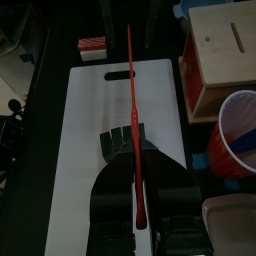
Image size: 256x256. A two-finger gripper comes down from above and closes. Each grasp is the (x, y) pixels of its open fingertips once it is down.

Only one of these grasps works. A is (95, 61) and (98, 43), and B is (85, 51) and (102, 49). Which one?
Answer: A

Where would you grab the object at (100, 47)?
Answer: [[78, 53], [109, 49]]

